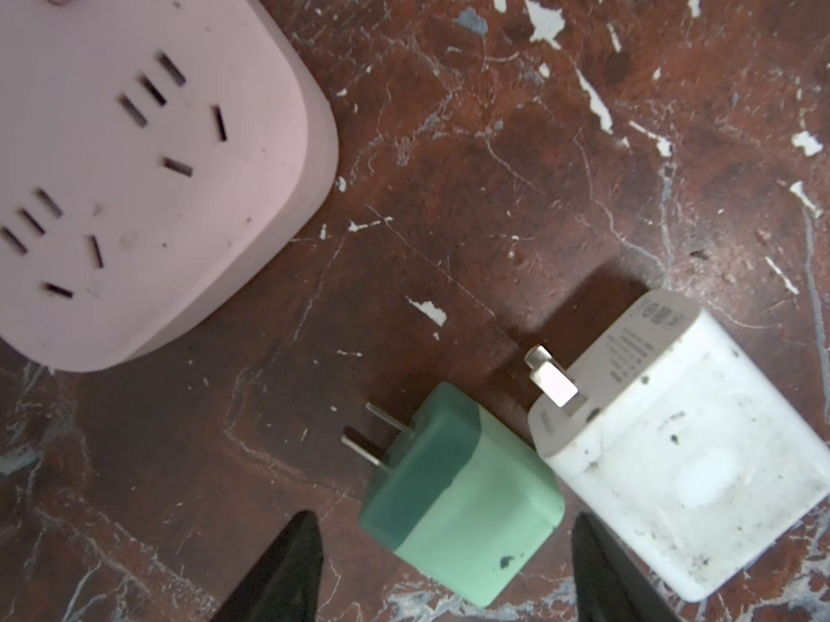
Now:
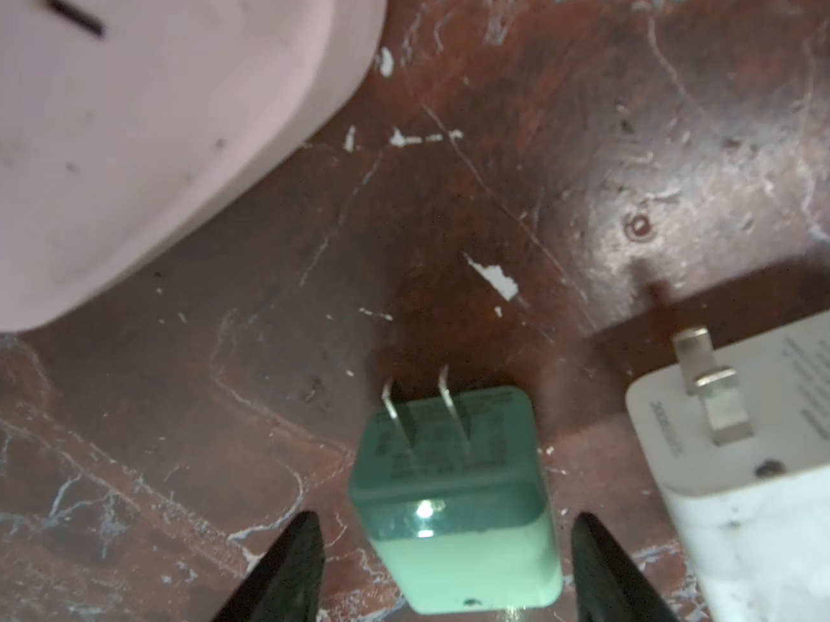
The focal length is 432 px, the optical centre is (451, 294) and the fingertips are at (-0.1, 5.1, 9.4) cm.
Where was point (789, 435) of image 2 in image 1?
[604, 389]
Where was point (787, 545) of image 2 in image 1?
[640, 469]
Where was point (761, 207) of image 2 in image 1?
[585, 233]
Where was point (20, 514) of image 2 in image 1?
out of view
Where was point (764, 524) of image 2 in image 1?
[612, 456]
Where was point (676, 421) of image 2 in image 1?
[551, 415]
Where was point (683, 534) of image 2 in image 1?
[571, 487]
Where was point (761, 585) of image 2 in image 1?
[648, 512]
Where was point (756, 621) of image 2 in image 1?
[669, 551]
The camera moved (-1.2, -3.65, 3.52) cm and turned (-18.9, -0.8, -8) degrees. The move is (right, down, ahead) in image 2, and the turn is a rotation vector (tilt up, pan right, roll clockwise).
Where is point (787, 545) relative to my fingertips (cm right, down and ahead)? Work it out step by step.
In image 1: (640, 469)
Lens distortion: small
Corrected for the turn = (640, 469) rotated by (18.9, 0.8, 8) degrees = (617, 341)
Shift in y = 341 - 545 = -204 px
Pixels from centre = 341 - 294 = 47 px
Depth = (focal length * move down - pixels from centre * move ahead) / shift = (432 * (-3.65) - 47 * 3.52) / (-204) = (-1576.8 - 165.44) / (-204) = -1742.24 / (-204) = 8.5 cm
Right of the camera ~ 6.7 cm
Down from the camera ~ 4.7 cm
From the fingertips = (right, down, depth) - fingertips = (6.7, 4.7, 8.5) - (-0.1, 5.1, 9.4) = (6.8, -0.4, -0.9) cm
If I closed now, would that point be between the fingertips? no
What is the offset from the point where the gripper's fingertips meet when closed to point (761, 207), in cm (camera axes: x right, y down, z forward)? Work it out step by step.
In image 1: (585, 233)
Lens distortion: small
Corrected for the turn = (585, 233) rotated by (18.9, 0.8, 8) degrees = (624, 97)
Shift in x = 624 - 761 = -137 px
Pixels from centre = 624 - 451 = 173 px
Depth = (focal length * move right - pixels from centre * move ahead) / shift = (432 * (-1.2) - 173 * 3.52) / (-137) = (-518.4 - 608.96) / (-137) = -1127.36 / (-137) = 8.2 cm
Right of the camera = (x - centre x) * depth / focal length = (761 - 451) * 8.2 / 432 = 5.9 cm
Down from the camera = (y - centre y) * depth / focal length = (207 - 294) * 8.2 / 432 = -1.7 cm
From the fingertips = (right, down, depth) - fingertips = (5.9, -1.7, 8.2) - (-0.1, 5.1, 9.4) = (6.0, -6.8, -1.2) cm
If I closed now, would that point be between the fingertips? no
